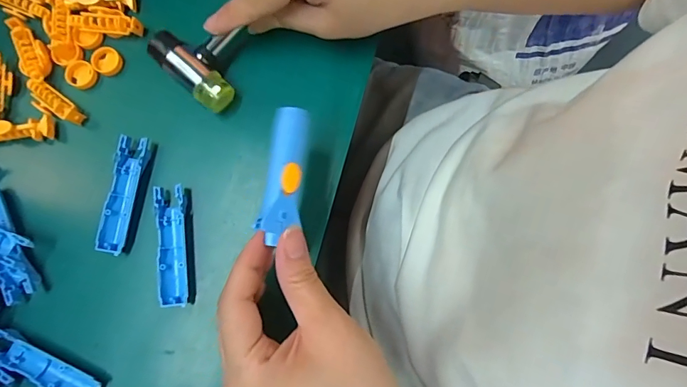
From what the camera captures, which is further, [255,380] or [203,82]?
[203,82]

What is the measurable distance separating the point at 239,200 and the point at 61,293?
135 millimetres

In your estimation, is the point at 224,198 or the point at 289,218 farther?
the point at 224,198

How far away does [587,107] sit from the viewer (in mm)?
236

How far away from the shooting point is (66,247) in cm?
28.8

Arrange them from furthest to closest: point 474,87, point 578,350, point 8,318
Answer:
1. point 474,87
2. point 8,318
3. point 578,350

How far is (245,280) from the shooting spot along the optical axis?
0.683ft

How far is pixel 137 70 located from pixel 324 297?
0.720 feet

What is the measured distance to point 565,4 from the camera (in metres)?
0.311

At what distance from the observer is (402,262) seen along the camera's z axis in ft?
1.114

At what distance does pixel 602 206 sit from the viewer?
0.192 metres

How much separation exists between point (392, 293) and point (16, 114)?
0.314 m

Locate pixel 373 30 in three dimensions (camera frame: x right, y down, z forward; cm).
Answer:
(2.0, -10.9, 27.6)

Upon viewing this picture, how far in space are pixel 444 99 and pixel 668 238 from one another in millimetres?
304

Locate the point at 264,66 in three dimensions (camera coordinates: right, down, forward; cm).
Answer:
(-5.6, -9.0, 29.2)

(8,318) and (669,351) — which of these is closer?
(669,351)

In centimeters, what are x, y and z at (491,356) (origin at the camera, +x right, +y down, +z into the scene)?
(8.3, 9.2, 23.1)

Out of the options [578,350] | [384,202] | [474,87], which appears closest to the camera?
[578,350]

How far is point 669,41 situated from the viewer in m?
0.217

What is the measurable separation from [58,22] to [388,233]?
11.72 inches

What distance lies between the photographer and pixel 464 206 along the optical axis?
286 mm

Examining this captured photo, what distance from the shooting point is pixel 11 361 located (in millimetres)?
258

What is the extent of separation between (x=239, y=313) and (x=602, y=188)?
183mm
